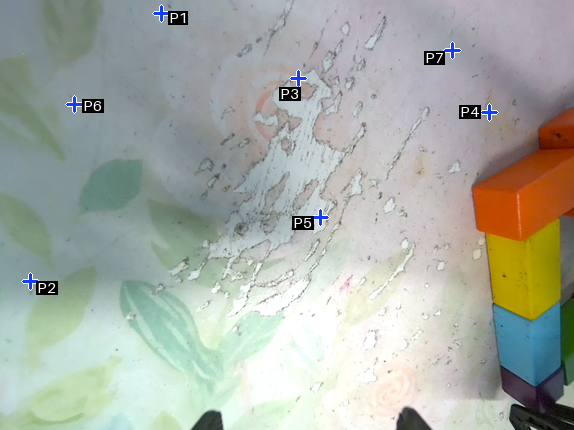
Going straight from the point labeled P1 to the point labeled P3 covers 5.4 cm.
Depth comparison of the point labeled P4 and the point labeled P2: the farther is the point labeled P4.
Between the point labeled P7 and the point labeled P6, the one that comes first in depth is the point labeled P6.
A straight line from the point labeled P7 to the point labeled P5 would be 10.6 cm long.
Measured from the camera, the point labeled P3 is 13.4 cm away.
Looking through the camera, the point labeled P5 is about 14.8 cm away.
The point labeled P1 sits 11.6 cm from the camera.
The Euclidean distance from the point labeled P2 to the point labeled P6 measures 6.4 cm.
